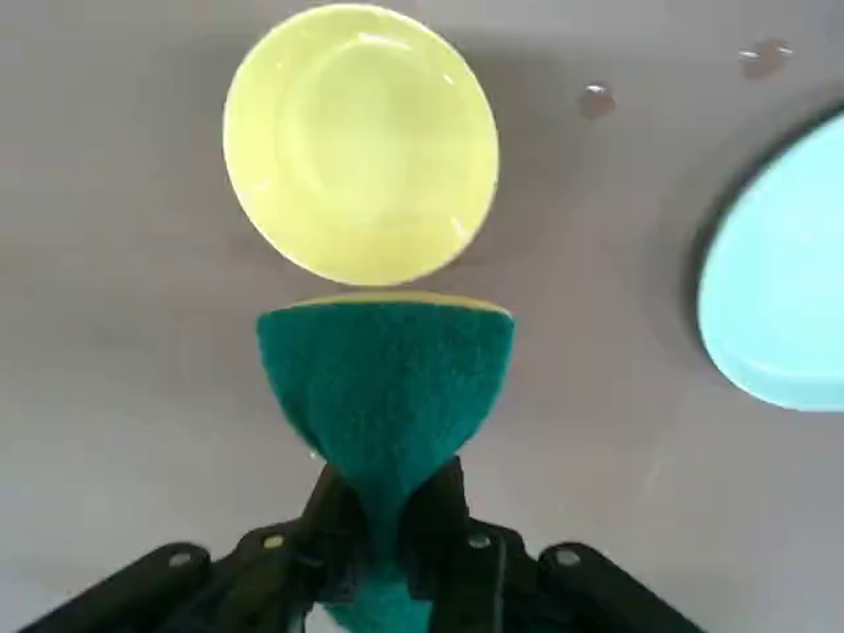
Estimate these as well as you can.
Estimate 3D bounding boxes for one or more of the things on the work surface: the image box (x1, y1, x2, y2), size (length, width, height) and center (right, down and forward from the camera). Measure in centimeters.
- yellow bowl: [223, 5, 498, 286]; [11.5, 11.5, 4.4]; [-2.5, -7.8, 24.1] cm

